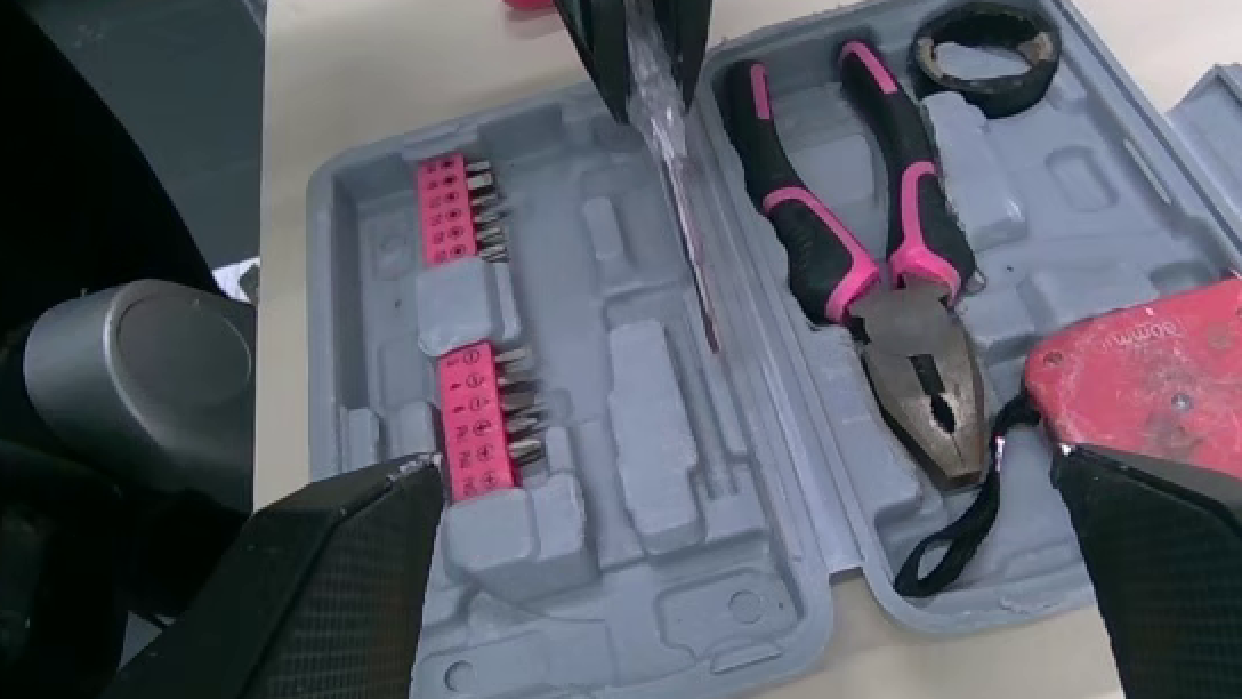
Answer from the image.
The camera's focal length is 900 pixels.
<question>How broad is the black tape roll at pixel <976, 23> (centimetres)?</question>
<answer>4.3 centimetres</answer>
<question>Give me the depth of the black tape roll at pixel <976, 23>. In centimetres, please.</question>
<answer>28.4 centimetres</answer>
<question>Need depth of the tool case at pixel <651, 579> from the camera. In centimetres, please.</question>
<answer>21.3 centimetres</answer>
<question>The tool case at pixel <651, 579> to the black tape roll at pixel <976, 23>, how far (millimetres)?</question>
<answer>204 millimetres</answer>
